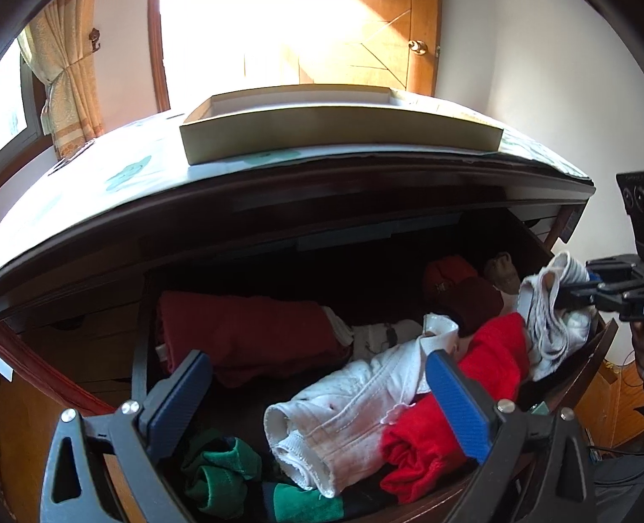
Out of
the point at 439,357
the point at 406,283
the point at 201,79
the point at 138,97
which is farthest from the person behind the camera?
the point at 201,79

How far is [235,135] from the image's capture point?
120mm

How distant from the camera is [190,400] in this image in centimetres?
7.7

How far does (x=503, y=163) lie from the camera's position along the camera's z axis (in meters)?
0.171

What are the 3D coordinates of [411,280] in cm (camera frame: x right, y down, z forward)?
(9.9, 2.1, 27.4)

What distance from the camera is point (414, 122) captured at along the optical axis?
0.142m

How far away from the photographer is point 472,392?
0.068 metres

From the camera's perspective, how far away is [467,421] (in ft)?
0.206

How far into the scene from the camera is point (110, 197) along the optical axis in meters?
0.118

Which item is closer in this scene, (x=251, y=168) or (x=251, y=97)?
(x=251, y=168)

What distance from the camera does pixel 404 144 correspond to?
151 mm

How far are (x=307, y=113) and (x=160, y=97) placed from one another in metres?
1.146

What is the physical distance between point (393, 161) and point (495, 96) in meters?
1.028

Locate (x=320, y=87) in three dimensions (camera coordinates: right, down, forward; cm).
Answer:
(-0.1, -25.9, 31.9)

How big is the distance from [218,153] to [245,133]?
0.061 feet

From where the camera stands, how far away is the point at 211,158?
12.6 centimetres

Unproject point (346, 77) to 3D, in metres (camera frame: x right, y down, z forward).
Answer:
(0.121, -0.892, 1.004)

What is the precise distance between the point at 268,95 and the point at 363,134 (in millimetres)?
250

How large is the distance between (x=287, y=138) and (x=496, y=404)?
0.507ft

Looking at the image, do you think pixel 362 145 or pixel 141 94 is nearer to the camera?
pixel 362 145

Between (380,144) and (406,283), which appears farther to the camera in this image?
(406,283)

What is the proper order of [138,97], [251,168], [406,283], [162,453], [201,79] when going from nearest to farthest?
1. [162,453]
2. [251,168]
3. [406,283]
4. [138,97]
5. [201,79]

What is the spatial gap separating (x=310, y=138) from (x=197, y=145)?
0.063 m
